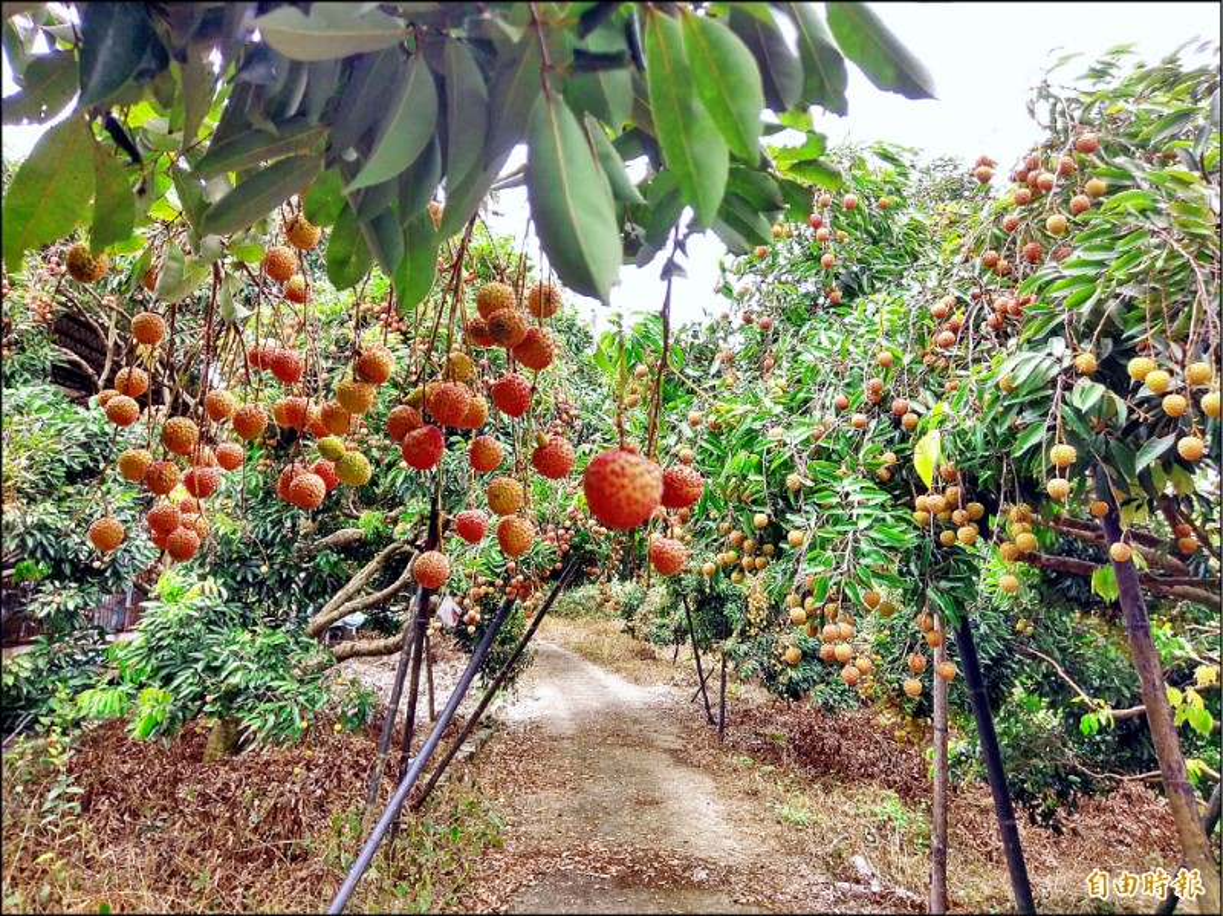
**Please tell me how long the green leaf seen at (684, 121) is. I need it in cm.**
10.0 cm

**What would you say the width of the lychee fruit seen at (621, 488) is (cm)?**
4.1 cm

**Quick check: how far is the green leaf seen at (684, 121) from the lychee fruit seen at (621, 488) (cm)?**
17.7 cm

